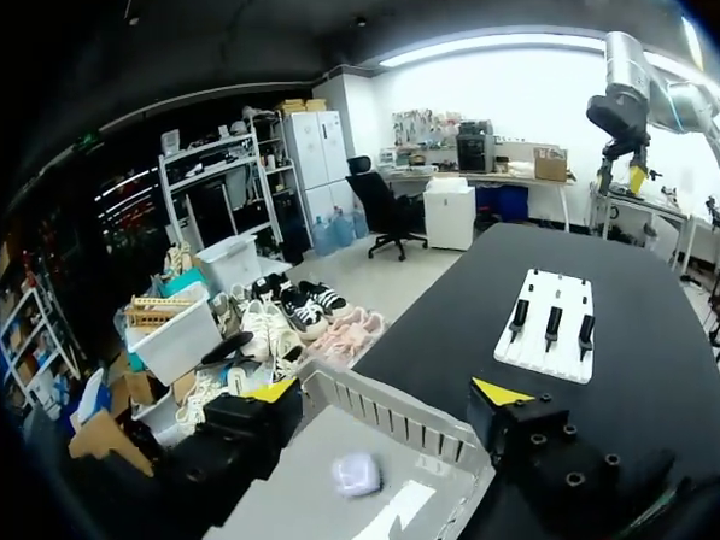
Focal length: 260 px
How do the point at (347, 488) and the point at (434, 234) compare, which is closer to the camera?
point at (347, 488)
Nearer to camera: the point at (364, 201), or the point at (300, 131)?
point at (364, 201)
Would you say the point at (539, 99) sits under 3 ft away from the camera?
nope
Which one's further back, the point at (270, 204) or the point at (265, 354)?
point at (270, 204)
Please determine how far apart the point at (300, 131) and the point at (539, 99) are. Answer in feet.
9.9
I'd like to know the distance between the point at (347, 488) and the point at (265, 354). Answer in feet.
2.0
